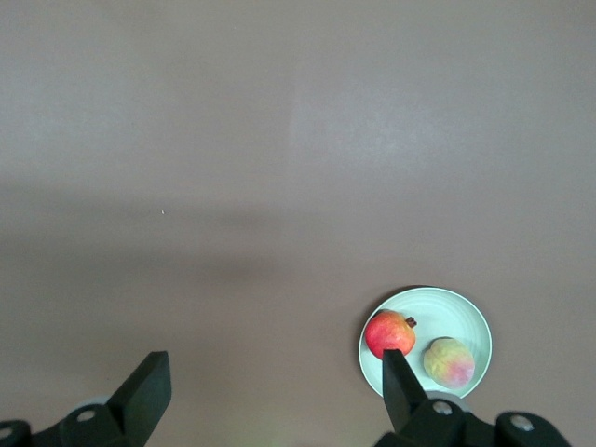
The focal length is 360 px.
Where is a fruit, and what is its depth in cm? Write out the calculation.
Location: (387, 331)
Endpoints: (364, 334), (414, 334)
Size in pixels = 414 − 364 = 50 px
Real size ≈ 7.9 cm
Distance from the camera = focal length × real size / size in pixels = 360 × 7.9 / 50 = 56.9 cm
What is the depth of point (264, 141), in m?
0.590
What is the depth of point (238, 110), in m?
0.584
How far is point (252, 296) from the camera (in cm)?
63.5
